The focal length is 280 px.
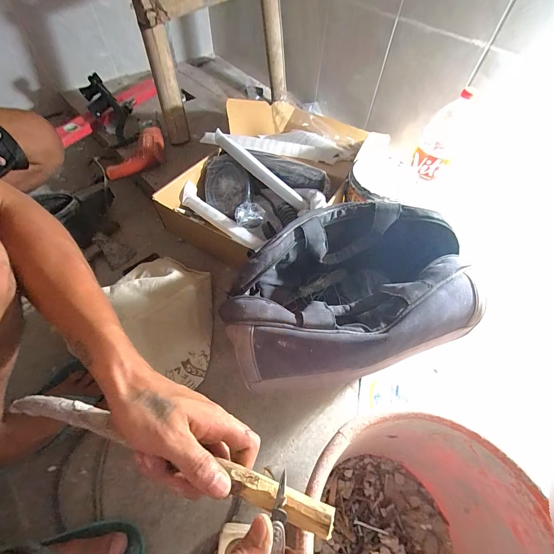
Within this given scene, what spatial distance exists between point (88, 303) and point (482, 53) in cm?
98.4

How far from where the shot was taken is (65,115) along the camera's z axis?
45.09 inches

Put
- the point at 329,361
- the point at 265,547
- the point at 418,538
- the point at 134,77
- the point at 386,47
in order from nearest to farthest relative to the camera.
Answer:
the point at 265,547 → the point at 329,361 → the point at 418,538 → the point at 386,47 → the point at 134,77

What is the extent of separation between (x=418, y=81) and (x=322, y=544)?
1.070 metres

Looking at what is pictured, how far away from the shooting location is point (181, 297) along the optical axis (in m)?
0.549

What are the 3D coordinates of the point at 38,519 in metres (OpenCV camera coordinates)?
(-0.353, 0.358, 0.409)

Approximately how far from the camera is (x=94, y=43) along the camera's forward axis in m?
1.145

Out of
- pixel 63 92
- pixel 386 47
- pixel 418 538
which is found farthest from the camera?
pixel 63 92

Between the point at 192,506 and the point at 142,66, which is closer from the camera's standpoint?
the point at 192,506

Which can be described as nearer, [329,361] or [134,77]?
[329,361]

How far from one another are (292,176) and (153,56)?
55.9 centimetres

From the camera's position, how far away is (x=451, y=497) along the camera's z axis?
0.389m

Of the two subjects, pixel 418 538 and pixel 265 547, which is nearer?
pixel 265 547

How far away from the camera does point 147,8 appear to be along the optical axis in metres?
0.706

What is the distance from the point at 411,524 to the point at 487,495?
12.8 cm

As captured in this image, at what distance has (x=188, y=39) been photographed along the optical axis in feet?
3.957

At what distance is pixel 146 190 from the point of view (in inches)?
36.81

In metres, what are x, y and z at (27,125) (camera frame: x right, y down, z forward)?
(-0.591, -0.360, 0.656)

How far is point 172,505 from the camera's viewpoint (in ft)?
1.355

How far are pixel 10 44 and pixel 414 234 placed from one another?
5.003ft

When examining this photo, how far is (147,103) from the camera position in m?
1.074

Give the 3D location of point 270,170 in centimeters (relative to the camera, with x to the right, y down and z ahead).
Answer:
(-1.6, -27.0, 70.2)

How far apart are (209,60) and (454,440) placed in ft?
5.566
